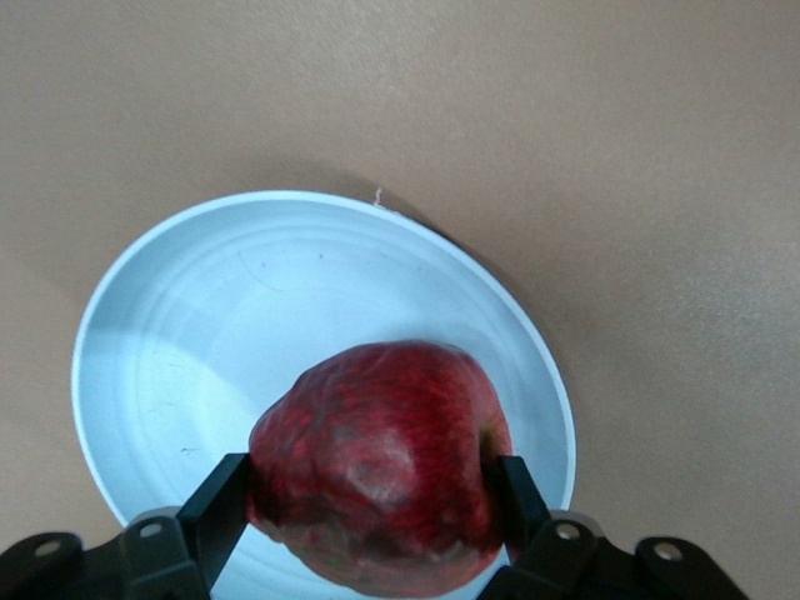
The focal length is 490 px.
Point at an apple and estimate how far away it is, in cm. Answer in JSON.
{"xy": [373, 455], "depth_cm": 11.4}
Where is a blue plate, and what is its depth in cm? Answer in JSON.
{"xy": [254, 286], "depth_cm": 18.9}
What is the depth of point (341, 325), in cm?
19.0
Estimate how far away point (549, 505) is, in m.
0.183
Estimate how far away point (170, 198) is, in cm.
19.0
